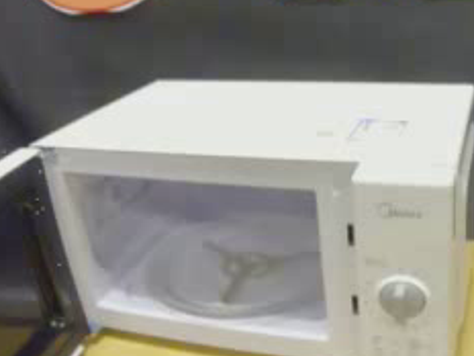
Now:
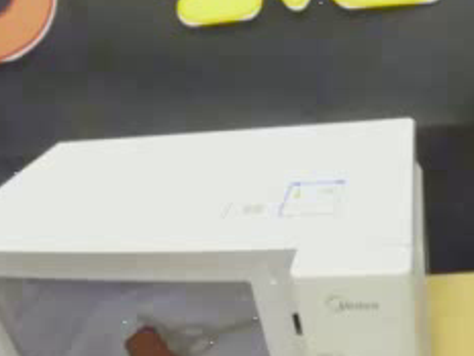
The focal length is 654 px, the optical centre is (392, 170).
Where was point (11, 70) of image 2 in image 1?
[117, 20]
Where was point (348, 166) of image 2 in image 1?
[412, 111]
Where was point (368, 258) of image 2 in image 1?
[421, 176]
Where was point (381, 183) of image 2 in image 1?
[439, 125]
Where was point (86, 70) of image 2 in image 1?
[186, 27]
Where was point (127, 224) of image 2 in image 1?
[215, 140]
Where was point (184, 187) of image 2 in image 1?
[268, 120]
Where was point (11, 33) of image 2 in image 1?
out of view
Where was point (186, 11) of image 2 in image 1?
out of view
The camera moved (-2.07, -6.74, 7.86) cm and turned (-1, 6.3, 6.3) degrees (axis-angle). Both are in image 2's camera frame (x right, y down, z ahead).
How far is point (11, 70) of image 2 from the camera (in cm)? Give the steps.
Same point in image 1: (117, 20)
Lens distortion: too large to triangulate
Depth by eye ≈ 82.7 cm
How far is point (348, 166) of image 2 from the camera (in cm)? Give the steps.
Same point in image 1: (412, 111)
Lens distortion: too large to triangulate
Depth by eye ≈ 56.6 cm
